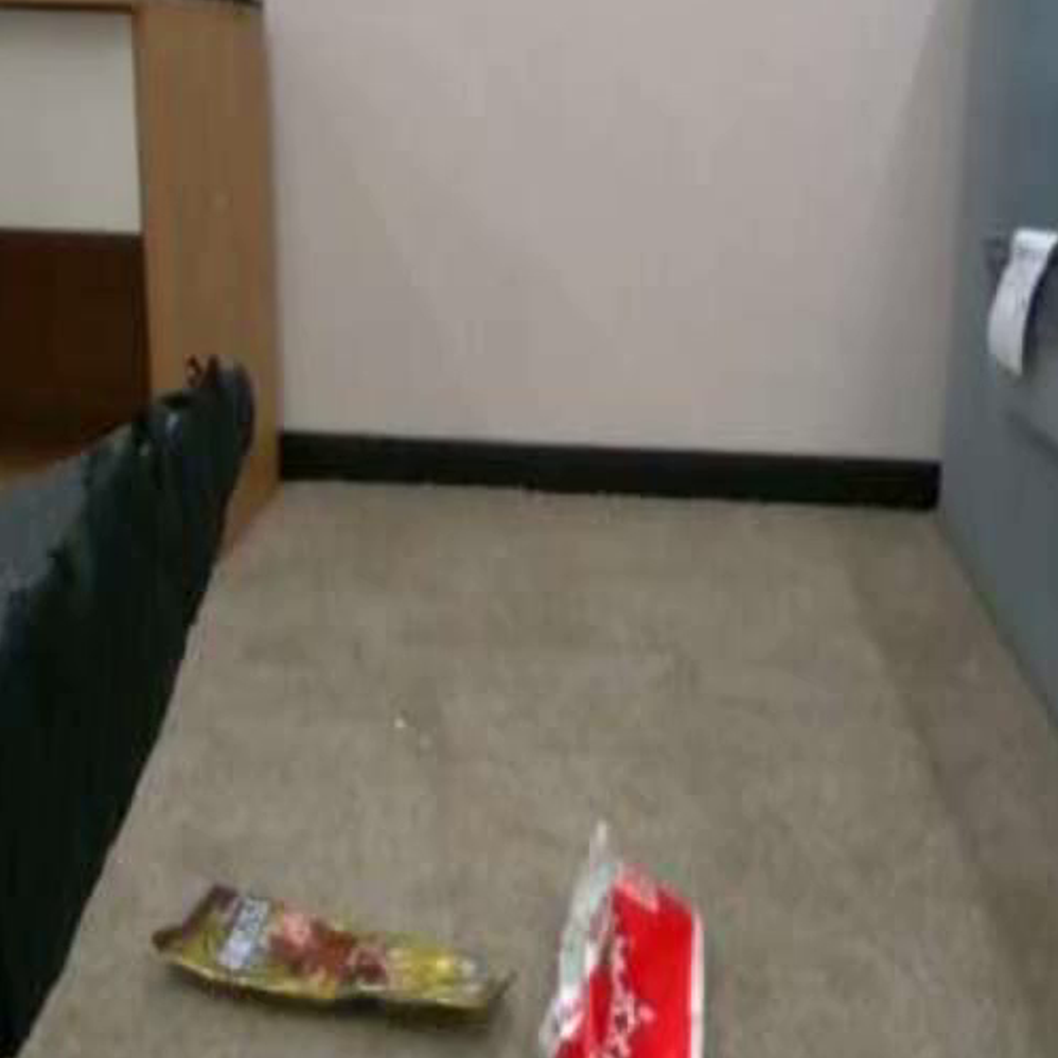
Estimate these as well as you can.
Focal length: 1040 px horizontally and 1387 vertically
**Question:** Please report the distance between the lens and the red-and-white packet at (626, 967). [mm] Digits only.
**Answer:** 599

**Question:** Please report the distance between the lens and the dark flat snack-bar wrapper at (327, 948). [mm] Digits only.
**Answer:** 626

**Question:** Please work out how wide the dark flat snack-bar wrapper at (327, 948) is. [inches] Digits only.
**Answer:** 1.9

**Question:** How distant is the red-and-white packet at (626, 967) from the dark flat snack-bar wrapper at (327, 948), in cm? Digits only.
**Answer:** 18.3

